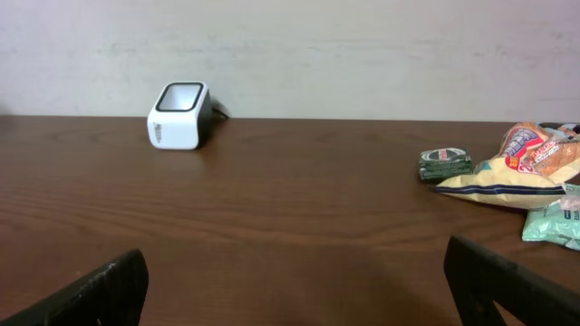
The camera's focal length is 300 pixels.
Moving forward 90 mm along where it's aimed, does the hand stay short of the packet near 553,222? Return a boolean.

True

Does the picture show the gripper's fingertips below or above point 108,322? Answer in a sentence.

In the picture, the gripper's fingertips are above point 108,322.

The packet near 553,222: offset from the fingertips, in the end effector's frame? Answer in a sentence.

It's 280 mm right, 115 mm down and 184 mm forward.

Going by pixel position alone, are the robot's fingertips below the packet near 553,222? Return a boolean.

True.

